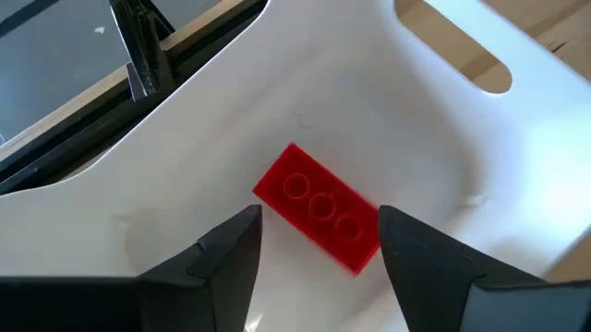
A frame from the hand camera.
Is the gripper lined up with the red block to within 0.8 inches?
(1) Yes
(2) No
Answer: 1
What forward distance along the gripper's pointing direction separates the fingertips from the red block?
(1) 2.1 inches
(2) 1.2 inches
Answer: 2
